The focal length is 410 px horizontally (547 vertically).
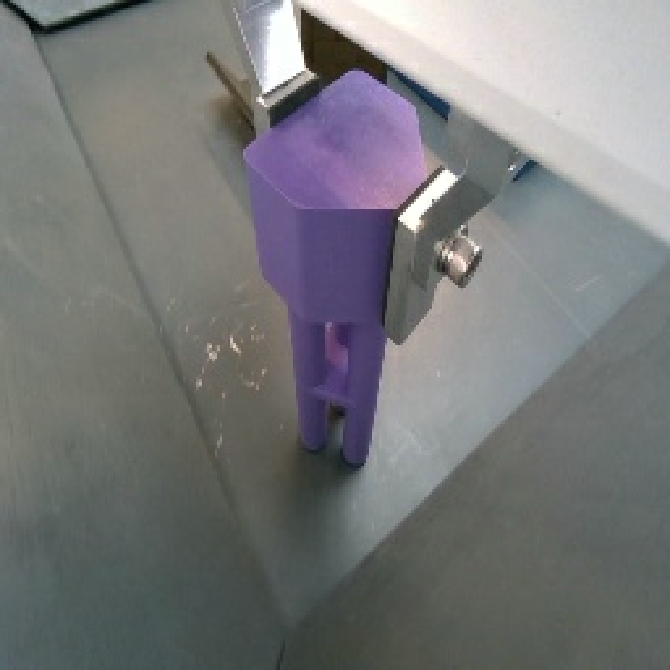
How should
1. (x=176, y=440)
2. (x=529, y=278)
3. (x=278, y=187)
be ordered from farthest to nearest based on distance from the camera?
(x=529, y=278), (x=176, y=440), (x=278, y=187)

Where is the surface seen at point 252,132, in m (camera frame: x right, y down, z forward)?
(-0.067, -0.136, 0.364)

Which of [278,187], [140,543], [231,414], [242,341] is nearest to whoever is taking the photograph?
[278,187]

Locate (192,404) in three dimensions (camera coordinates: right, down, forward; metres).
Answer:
(-0.084, 0.032, 0.252)

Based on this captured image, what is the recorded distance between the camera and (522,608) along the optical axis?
0.488ft

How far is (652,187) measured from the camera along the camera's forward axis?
6.1 centimetres

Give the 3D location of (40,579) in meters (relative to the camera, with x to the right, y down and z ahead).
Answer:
(-0.101, 0.065, 0.142)

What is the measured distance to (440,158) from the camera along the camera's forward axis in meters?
0.356

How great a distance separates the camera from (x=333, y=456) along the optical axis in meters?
0.241

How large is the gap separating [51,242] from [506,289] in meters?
0.303

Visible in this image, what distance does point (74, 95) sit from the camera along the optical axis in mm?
380

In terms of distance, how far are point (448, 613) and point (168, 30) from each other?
0.477 metres

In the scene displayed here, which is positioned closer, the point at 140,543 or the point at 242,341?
the point at 140,543

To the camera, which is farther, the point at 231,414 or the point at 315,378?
the point at 231,414

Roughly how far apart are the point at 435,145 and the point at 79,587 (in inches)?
13.67

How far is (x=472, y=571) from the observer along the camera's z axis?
0.564 ft

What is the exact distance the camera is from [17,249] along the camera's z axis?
0.735 ft

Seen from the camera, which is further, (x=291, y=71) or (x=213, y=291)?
(x=213, y=291)

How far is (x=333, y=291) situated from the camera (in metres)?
0.137

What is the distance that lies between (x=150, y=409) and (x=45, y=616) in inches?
3.59

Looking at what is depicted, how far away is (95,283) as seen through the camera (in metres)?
0.248

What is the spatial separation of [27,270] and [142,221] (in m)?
0.105

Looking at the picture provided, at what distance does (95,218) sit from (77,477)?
16.9 centimetres
